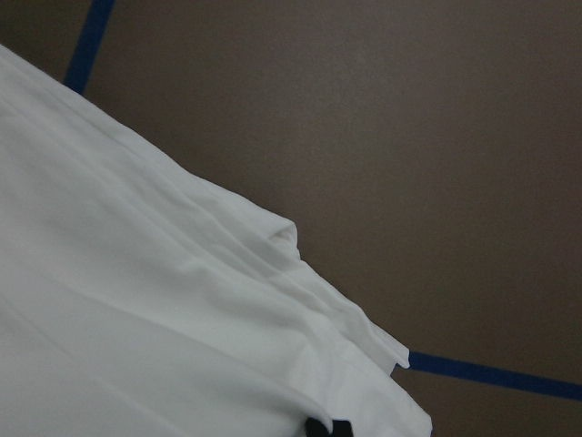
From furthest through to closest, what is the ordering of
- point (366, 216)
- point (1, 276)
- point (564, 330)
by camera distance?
1. point (564, 330)
2. point (366, 216)
3. point (1, 276)

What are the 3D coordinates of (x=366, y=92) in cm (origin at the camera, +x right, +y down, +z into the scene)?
(4.5, -7.5, 25.2)

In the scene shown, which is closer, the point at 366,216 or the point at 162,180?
the point at 162,180

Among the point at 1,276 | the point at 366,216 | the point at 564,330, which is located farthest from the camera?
the point at 564,330

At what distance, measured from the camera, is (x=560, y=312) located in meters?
0.268

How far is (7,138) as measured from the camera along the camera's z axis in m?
0.188

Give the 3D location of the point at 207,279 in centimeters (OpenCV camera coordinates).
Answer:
(-4.0, 3.0, 20.1)

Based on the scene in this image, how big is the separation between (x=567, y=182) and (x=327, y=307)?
0.197 m

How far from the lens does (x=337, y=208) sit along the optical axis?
0.767ft

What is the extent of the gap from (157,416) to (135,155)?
4.77 inches

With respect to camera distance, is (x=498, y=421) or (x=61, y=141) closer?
(x=61, y=141)

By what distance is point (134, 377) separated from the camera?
0.190 metres

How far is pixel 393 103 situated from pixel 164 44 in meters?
0.135

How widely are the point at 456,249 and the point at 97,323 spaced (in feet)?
0.654

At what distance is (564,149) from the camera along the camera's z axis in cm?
29.2

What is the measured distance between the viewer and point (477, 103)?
10.86 inches

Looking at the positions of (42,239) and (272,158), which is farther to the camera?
(272,158)

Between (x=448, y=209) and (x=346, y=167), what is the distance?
70 millimetres

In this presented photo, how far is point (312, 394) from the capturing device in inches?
7.01

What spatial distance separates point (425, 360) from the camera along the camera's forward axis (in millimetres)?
236

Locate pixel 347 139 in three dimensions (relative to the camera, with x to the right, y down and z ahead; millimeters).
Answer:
(32, -45, 242)

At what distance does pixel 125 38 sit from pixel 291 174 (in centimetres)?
10.9

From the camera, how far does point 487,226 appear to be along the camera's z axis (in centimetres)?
26.2
